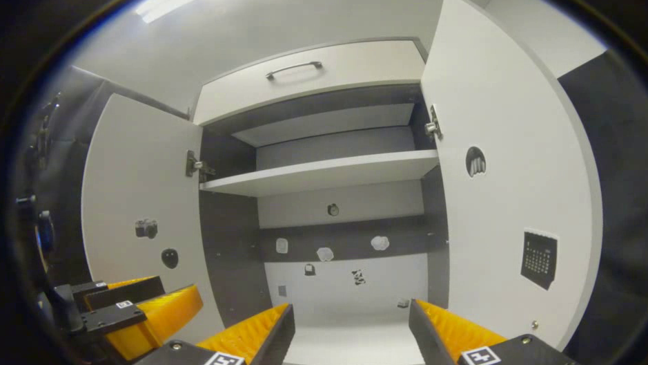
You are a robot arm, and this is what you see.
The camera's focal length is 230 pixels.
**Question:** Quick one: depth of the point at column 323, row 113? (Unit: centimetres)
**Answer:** Approximately 48.5 cm.

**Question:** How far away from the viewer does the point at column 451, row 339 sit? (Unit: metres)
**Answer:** Maybe 0.067 m.

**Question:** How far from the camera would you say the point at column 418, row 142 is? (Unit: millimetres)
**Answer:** Roughly 525 mm from the viewpoint.

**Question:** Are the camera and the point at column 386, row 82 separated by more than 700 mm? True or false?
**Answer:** False

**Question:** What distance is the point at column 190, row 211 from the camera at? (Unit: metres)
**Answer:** The point at column 190, row 211 sits about 0.368 m away.

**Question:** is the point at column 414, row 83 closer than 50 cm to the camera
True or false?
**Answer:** True

